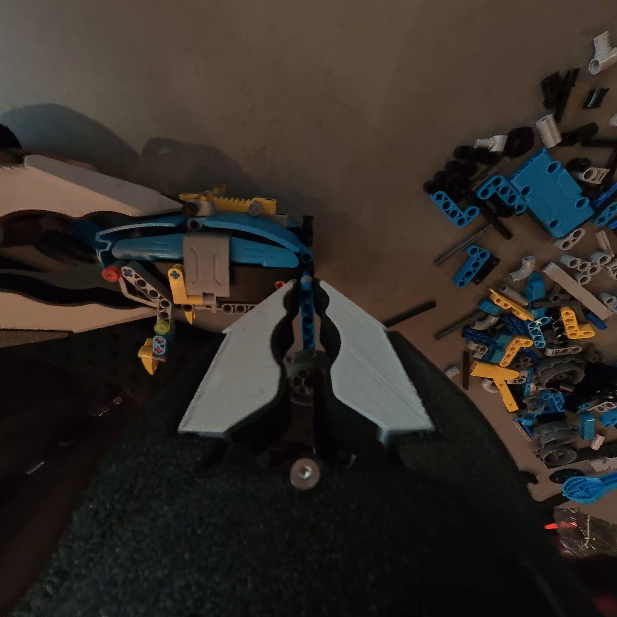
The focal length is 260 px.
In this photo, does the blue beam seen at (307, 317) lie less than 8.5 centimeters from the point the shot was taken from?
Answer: no
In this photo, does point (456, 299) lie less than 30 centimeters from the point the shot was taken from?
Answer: yes
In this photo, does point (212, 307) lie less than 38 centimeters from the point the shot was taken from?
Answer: yes
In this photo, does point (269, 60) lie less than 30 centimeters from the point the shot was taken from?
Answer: yes
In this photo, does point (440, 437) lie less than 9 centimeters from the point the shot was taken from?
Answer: yes
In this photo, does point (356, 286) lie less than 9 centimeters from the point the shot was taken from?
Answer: no
